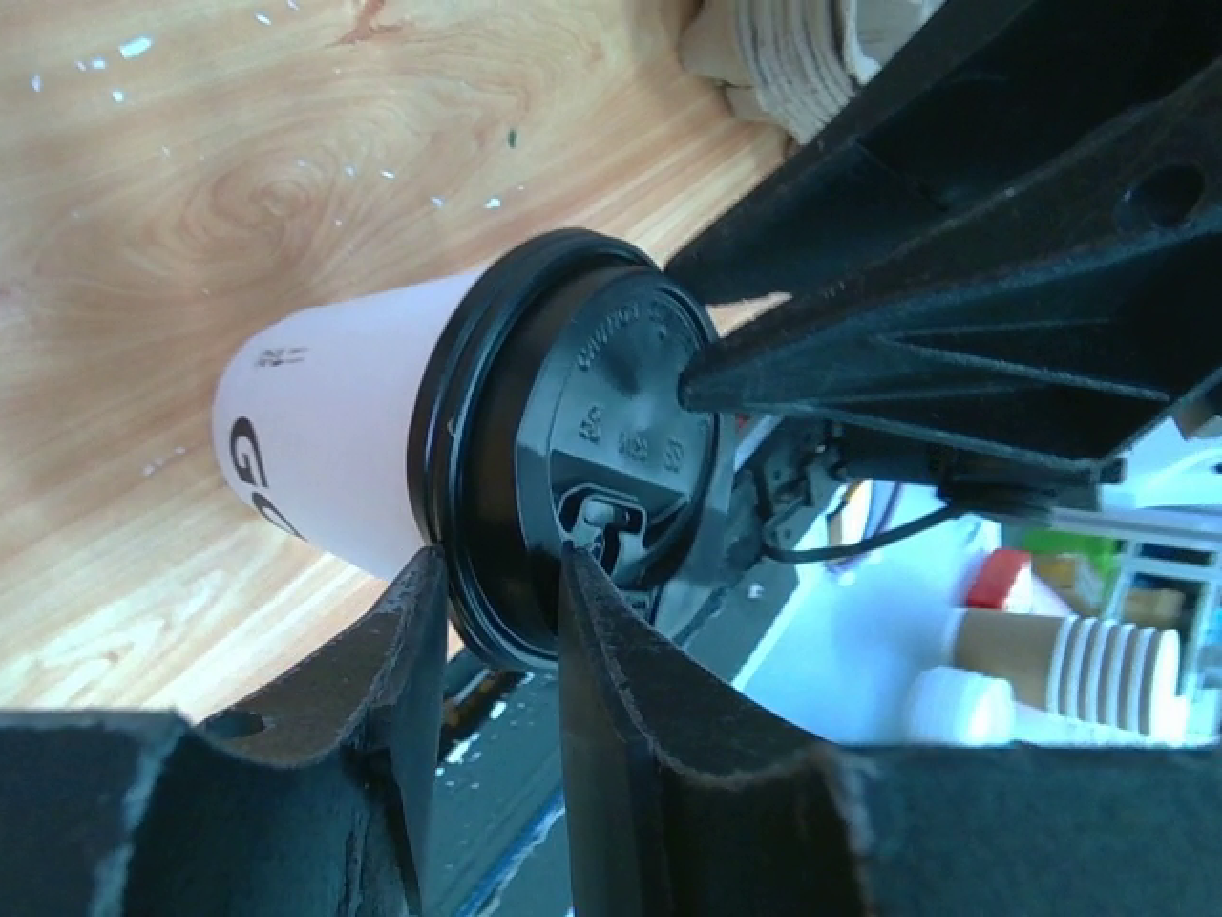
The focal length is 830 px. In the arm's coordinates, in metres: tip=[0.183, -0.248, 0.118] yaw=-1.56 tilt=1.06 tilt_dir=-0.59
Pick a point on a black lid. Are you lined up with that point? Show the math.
Black lid: pixel (564, 453)
Going straight down, the gripper lands at: (374, 535)
Error right in the image ≈ 0.008 m
Error up in the image ≈ 0.020 m
Image right, in the arm's axes = (cos(yaw), sin(yaw)) = (cos(-1.56), sin(-1.56)) = (0.011, -1.000)
Image up, in the arm's axes = (-sin(yaw), cos(yaw)) = (1.000, 0.011)
Move = error right × image right + error up × image up = 0.008 × (0.011, -1.000) + 0.020 × (1.000, 0.011) = (0.020, -0.008) m
Target = tip + move = (0.183, -0.248) + (0.020, -0.008) = (0.203, -0.256) m
Distance to move = √(0.020² + (-0.008)²) = 0.022 m
Lined up (within 0.02 m)? 0.022 ≥ 0.02, so no
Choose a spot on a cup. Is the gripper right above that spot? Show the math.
Cup: pixel (445, 411)
Going straight down, the gripper lands at: (374, 535)
Error right in the image ≈ -0.010 m (measured parallel to the ground, though from here the point appears right of the landing spot)
Error up in the image ≈ 0.027 m
Image right, in the arm's axes = (cos(yaw), sin(yaw)) = (cos(-1.56), sin(-1.56)) = (0.011, -1.000)
Image up, in the arm's axes = (-sin(yaw), cos(yaw)) = (1.000, 0.011)
Move = error right × image right + error up × image up = -0.010 × (0.011, -1.000) + 0.027 × (1.000, 0.011) = (0.027, 0.010) m
Target = tip + move = (0.183, -0.248) + (0.027, 0.010) = (0.210, -0.238) m
Distance to move = √(0.027² + 0.010²) = 0.029 m
Lined up (within 0.02 m)? 0.029 ≥ 0.02, so no
